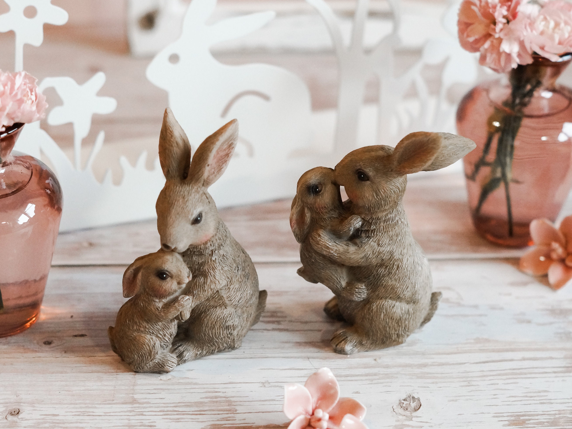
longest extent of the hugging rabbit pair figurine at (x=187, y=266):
112 mm
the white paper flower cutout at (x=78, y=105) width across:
37 mm
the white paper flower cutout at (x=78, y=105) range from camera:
575 mm
